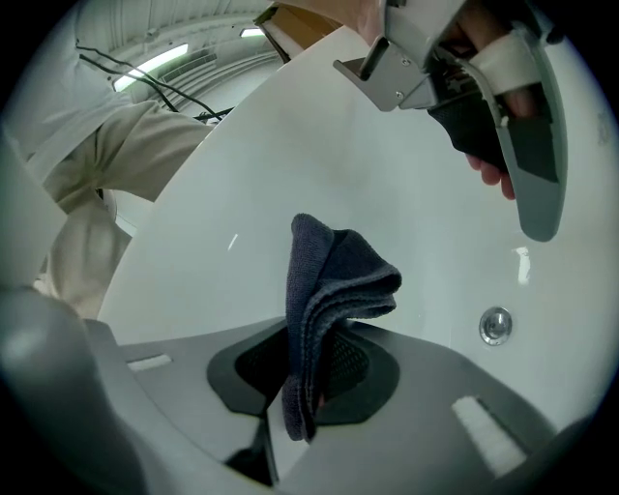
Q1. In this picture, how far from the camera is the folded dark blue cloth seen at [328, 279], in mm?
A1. 95 millimetres

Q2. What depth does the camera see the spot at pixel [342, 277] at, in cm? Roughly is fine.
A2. 10 centimetres

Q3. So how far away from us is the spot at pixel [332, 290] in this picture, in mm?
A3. 86 millimetres

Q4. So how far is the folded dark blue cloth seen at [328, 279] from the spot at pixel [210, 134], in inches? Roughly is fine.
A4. 6 inches

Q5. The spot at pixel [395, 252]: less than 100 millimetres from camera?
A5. no

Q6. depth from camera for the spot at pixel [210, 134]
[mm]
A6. 100 millimetres

